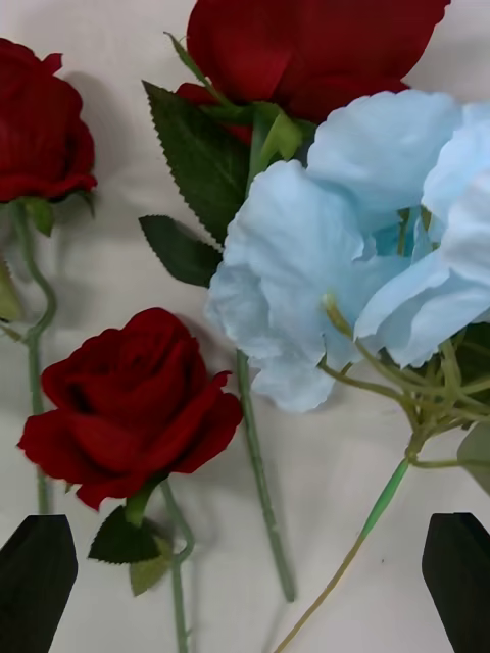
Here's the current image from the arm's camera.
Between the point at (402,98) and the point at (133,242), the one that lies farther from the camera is the point at (133,242).
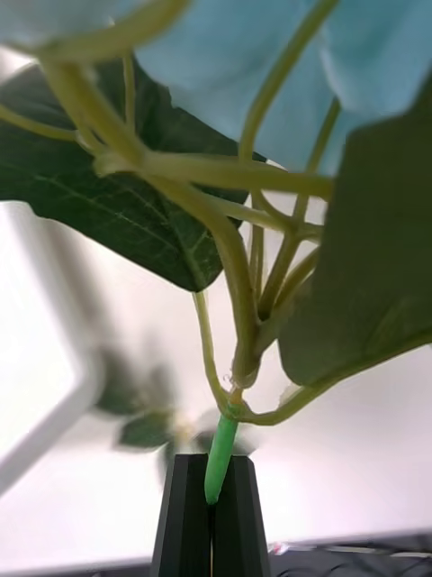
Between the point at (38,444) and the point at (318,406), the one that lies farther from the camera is the point at (38,444).
